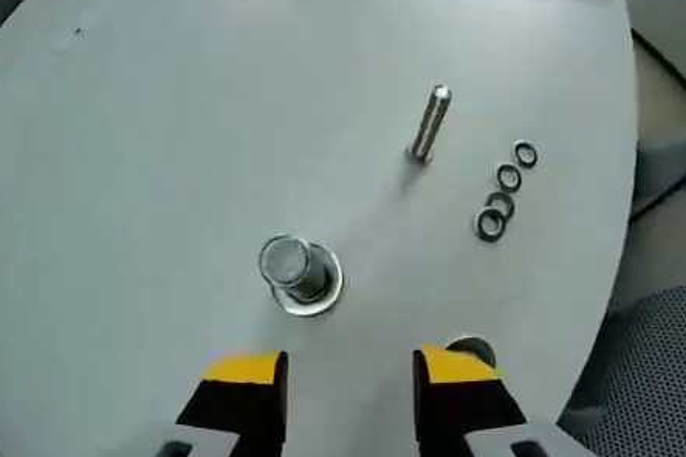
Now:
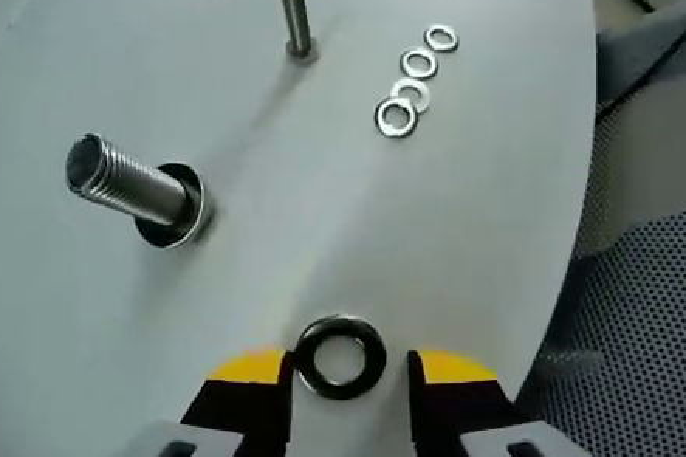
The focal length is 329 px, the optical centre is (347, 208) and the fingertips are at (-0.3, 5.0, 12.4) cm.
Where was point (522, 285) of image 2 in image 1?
[563, 353]
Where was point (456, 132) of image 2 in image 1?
[534, 237]
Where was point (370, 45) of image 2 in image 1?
[471, 155]
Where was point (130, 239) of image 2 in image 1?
[258, 295]
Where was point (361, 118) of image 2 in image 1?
[464, 222]
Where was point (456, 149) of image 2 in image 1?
[530, 251]
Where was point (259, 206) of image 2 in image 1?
[383, 287]
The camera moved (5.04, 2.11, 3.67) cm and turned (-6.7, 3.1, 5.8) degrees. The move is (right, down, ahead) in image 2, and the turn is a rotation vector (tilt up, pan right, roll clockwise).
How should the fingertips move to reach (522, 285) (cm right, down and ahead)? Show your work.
Match in image 1: (563, 353)
Lens distortion: too large to triangulate
Estimated depth ≈ 13.0 cm
Right of the camera ≈ 7.9 cm
Down from the camera ≈ 3.5 cm
From the fingertips = (right, down, depth) - fingertips = (7.9, 3.5, 13.0) - (-0.3, 5.0, 12.4) = (8.2, -1.5, 0.6) cm
Would closing now pinch that exact spot? no
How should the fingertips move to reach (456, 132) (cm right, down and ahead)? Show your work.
Match in image 1: (534, 237)
Lens distortion: too large to triangulate
Estimated depth ≈ 14.4 cm
Right of the camera ≈ 5.1 cm
Down from the camera ≈ -3.5 cm
From the fingertips = (right, down, depth) - fingertips = (5.1, -3.5, 14.4) - (-0.3, 5.0, 12.4) = (5.4, -8.5, 2.0) cm
Would closing now pinch that exact spot? no
